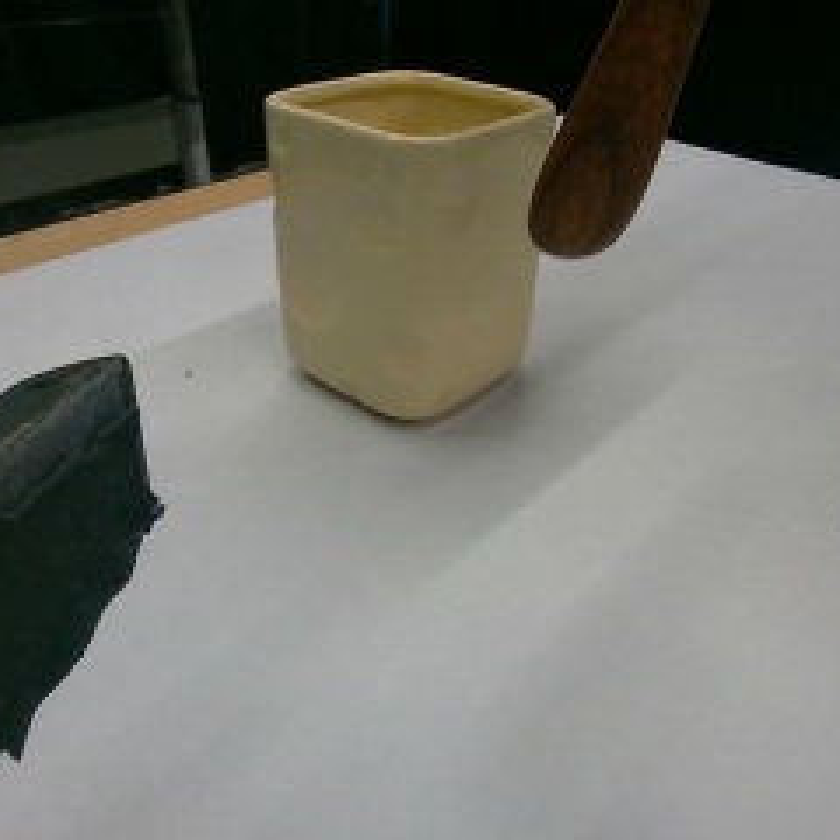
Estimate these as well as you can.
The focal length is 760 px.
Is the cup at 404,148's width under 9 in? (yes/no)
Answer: yes
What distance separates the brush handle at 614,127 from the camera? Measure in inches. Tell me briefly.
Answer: Looks like 7.9 in.
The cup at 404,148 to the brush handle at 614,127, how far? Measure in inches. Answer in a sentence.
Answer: I'd say 2.5 in.
